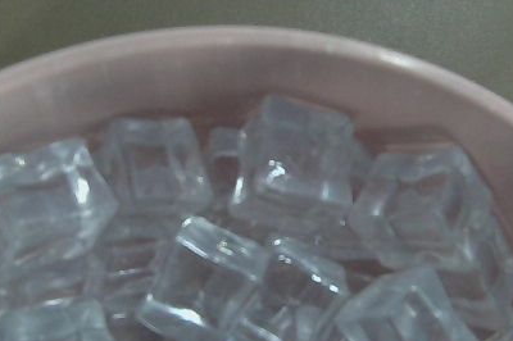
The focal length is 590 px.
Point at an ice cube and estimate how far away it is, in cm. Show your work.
Position in the image: (210, 271)
Edges: (178, 340), (229, 230)
Size in the image = √((229 - 178)² + (340 - 230)²) = 121 px
Actual size ≈ 2.9 cm
Distance = focal length × actual size / size in the image = 590 × 2.9 / 121 = 14.1 cm
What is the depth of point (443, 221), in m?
0.135
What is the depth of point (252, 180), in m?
0.132
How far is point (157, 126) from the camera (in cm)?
12.7
